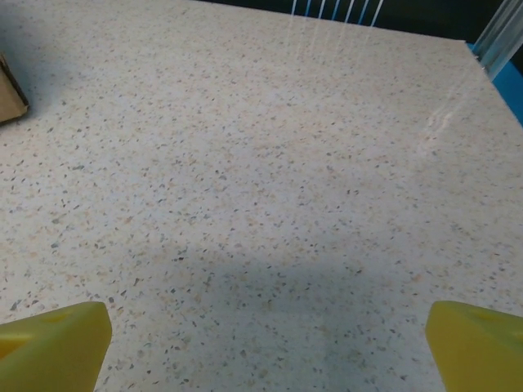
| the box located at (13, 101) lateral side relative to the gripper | left |
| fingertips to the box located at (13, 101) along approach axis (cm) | 17 |
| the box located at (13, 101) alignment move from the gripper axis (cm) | left by 18; up by 3 |
